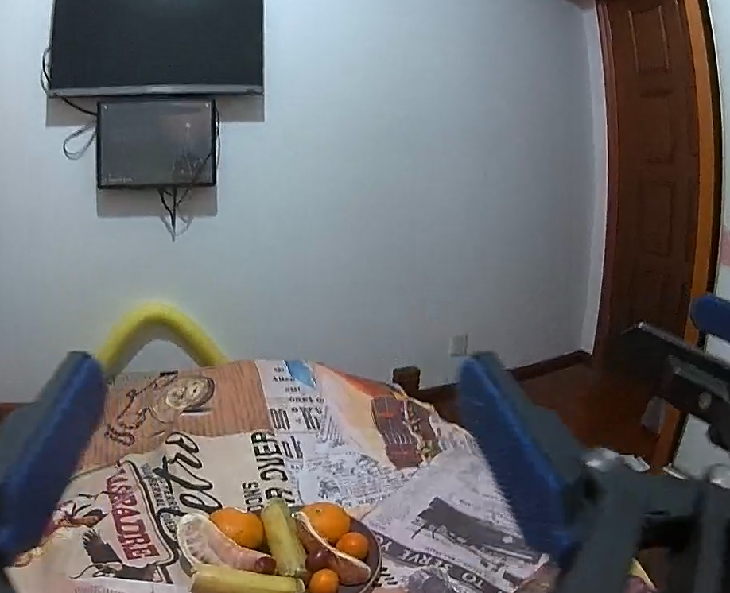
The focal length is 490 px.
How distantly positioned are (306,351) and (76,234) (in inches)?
37.39

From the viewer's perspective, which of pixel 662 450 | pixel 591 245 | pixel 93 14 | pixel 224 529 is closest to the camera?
pixel 224 529

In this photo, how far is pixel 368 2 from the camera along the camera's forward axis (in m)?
1.644

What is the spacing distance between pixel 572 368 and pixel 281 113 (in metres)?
1.986

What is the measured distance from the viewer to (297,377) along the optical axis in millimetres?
949

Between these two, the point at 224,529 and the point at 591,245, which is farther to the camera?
the point at 591,245

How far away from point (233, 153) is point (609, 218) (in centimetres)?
183.0

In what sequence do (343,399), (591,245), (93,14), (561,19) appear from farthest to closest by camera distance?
(591,245), (561,19), (93,14), (343,399)

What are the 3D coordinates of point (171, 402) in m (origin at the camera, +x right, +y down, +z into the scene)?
(-0.340, 0.200, 0.821)

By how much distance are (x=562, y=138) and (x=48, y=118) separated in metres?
2.222

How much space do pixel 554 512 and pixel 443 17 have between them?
6.858 feet

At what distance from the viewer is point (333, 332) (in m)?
1.893

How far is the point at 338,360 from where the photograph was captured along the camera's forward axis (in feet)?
6.346

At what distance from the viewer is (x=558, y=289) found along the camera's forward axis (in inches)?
93.25

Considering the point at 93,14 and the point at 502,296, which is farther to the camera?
the point at 502,296

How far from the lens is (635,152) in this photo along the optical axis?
79.77 inches

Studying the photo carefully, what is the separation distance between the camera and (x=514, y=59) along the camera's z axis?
1969mm

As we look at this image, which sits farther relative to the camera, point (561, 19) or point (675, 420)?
point (561, 19)

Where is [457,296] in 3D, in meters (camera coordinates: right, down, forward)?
(0.403, 0.008, 2.102)

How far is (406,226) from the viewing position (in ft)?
6.284

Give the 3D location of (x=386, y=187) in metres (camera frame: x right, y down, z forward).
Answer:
(0.085, -0.412, 1.841)

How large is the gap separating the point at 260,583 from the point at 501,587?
0.255 metres

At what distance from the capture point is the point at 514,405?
0.372ft
